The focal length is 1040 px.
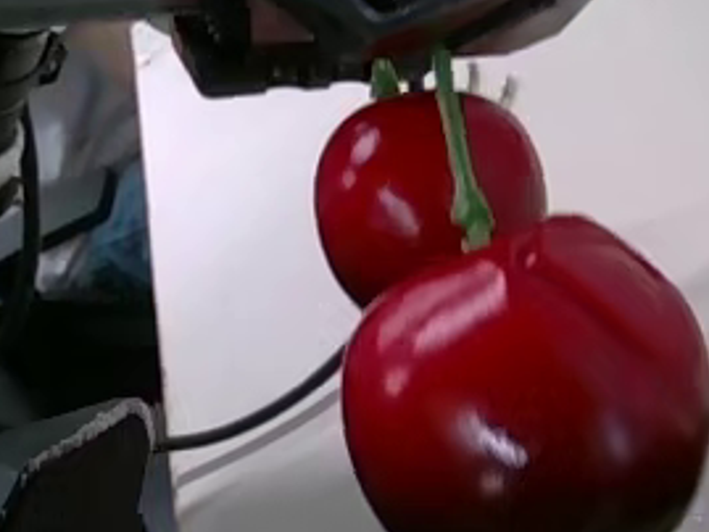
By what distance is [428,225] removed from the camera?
0.108 metres

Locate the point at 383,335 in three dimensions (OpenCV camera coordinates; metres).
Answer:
(0.002, 0.006, 0.087)

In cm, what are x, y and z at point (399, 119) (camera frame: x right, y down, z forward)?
(0.5, -1.5, 11.0)

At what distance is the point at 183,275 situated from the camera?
47.0 centimetres

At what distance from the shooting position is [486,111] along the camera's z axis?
11.1 cm

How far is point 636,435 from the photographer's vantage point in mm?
78

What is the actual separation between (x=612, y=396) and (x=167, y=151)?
1.626 feet

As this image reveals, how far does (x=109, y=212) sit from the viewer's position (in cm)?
82.2

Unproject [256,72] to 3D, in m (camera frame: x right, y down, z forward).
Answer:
(-0.014, -0.027, 0.150)

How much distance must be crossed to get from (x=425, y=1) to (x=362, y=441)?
1.53 inches

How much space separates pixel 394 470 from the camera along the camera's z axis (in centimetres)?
8.1

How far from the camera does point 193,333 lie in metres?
0.436

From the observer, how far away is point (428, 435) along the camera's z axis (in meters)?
0.079

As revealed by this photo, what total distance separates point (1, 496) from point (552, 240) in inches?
1.83

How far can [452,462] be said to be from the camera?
0.077m
